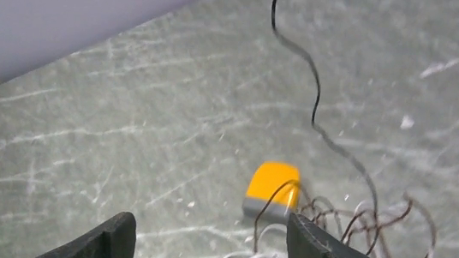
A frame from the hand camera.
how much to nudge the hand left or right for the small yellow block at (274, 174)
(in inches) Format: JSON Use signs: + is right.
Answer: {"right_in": 2.0}
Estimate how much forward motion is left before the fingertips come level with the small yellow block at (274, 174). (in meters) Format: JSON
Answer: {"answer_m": 0.133}
